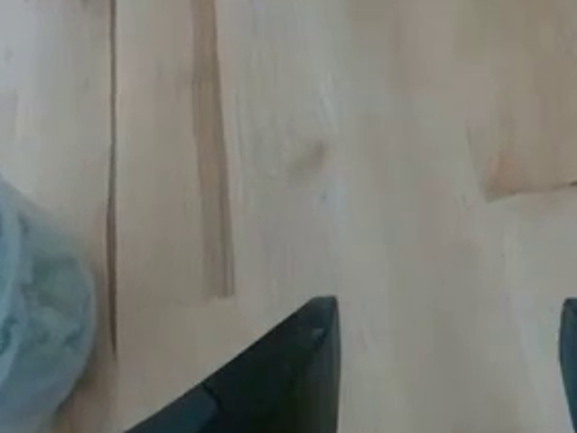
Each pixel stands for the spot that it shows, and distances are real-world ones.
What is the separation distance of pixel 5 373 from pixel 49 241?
1.73 inches

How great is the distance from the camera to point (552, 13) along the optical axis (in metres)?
0.236

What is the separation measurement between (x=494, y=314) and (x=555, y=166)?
5.4cm

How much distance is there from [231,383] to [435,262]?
0.488 ft

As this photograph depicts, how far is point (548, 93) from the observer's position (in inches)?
8.84

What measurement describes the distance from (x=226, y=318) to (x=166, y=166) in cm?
6.5

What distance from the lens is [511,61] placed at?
0.766ft

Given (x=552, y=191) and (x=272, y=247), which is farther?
(x=272, y=247)

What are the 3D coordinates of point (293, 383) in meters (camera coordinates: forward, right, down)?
(0.076, 0.001, 0.019)

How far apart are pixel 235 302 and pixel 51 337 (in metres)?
0.056

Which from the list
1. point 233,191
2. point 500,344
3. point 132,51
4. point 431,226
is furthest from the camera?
point 132,51

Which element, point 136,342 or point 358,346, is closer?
point 358,346

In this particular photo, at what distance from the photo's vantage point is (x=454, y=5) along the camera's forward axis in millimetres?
249

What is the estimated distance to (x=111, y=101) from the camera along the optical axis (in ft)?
0.919

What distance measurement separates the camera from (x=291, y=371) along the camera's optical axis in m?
0.079

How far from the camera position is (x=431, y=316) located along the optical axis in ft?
0.686

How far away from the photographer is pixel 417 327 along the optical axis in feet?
0.687

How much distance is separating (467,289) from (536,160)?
0.050 meters

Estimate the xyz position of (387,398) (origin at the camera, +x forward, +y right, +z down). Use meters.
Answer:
(0.204, 0.030, 0.055)

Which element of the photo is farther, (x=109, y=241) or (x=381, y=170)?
(x=109, y=241)

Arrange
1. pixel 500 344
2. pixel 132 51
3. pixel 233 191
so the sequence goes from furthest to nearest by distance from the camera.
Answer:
1. pixel 132 51
2. pixel 233 191
3. pixel 500 344

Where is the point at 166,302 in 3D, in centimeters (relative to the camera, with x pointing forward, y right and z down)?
(24.0, -4.1, 2.9)

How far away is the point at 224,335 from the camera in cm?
22.8
